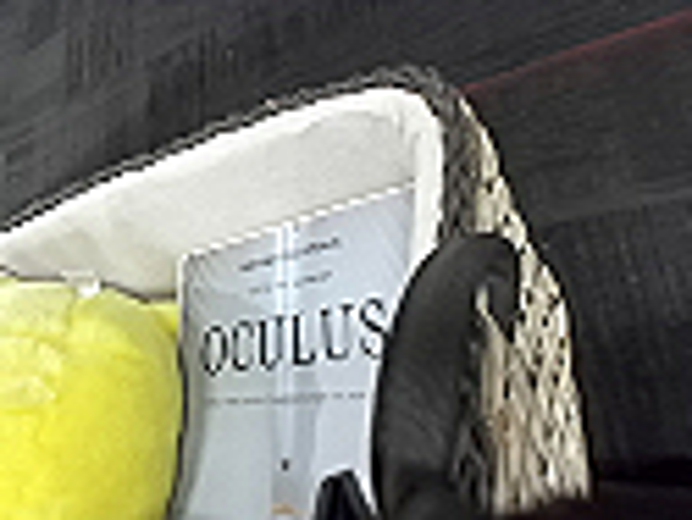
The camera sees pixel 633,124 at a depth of 70 centimetres.
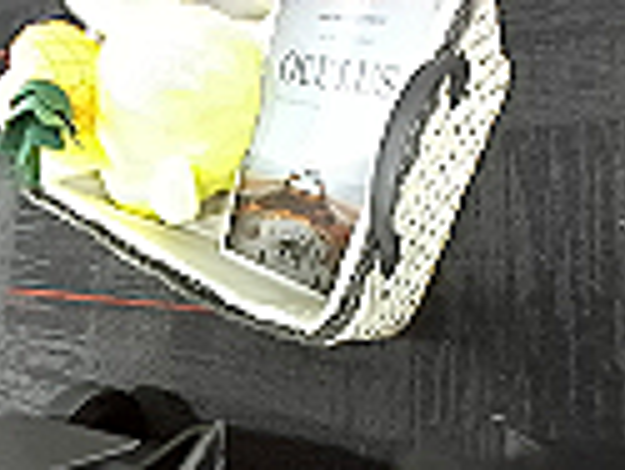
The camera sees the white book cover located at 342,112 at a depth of 38 centimetres.
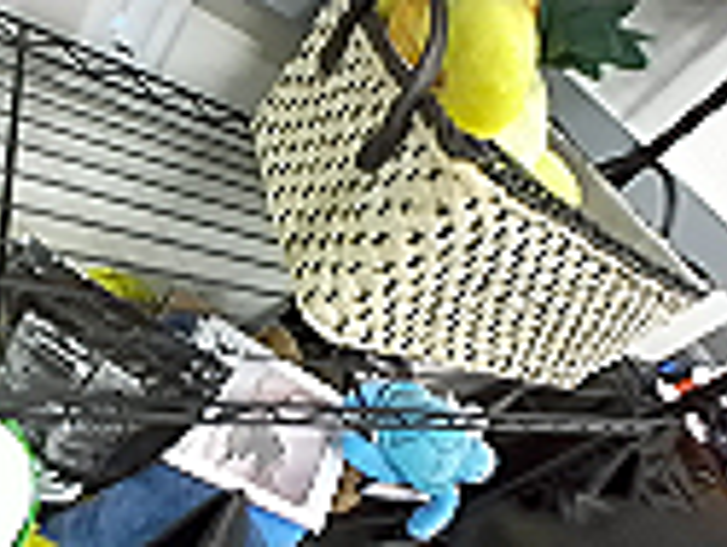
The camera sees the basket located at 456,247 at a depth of 34 centimetres.
